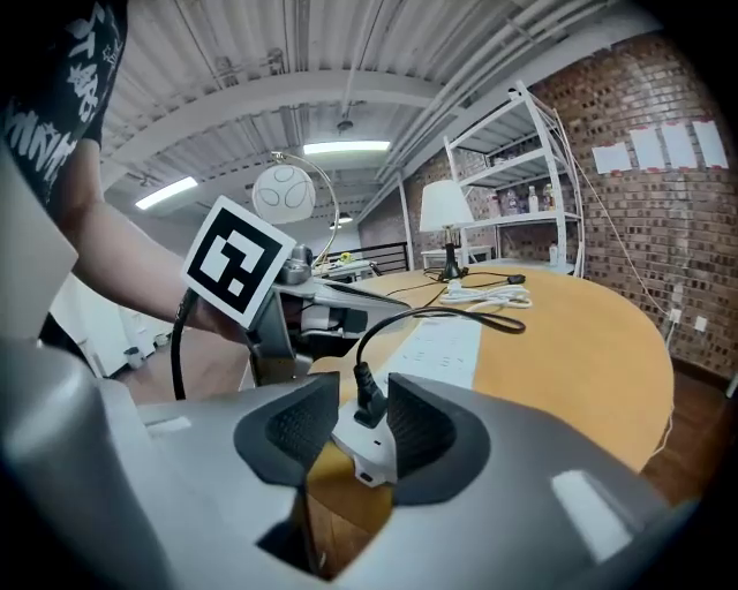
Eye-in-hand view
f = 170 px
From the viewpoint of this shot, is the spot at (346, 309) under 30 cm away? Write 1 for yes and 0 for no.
1

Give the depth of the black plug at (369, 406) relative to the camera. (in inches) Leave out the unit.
4.2

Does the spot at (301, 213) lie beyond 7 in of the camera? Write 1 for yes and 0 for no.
1

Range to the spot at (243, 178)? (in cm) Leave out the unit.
229.0

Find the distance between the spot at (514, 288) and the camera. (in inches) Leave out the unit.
11.9

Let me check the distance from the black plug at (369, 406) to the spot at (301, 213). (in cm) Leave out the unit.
32.4

